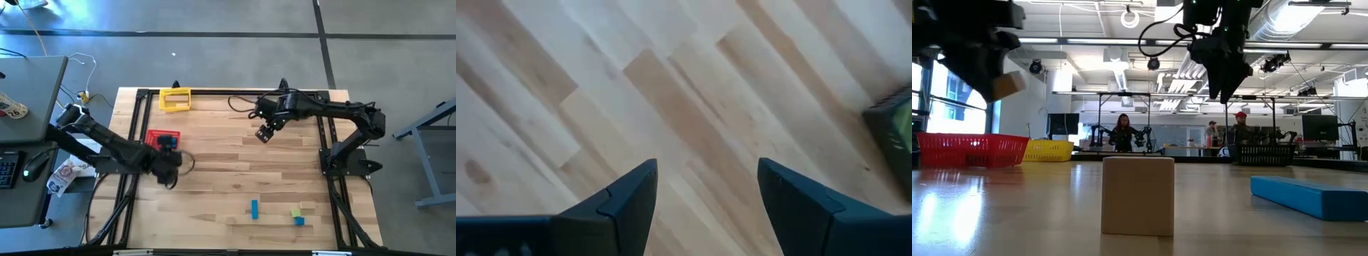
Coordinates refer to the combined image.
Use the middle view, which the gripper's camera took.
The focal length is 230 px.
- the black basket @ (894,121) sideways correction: Right 19.0 centimeters.
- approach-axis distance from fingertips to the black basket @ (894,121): 11.6 centimeters.
